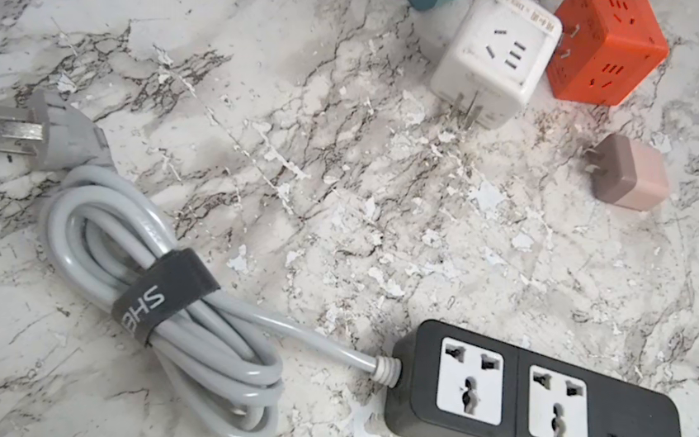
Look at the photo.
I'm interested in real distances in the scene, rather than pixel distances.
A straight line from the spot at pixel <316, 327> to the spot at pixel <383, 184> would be 97 millimetres long.
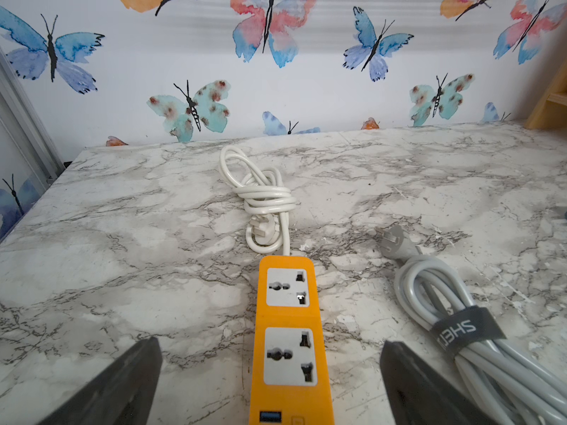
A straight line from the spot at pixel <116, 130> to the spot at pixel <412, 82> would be 607 millimetres long.
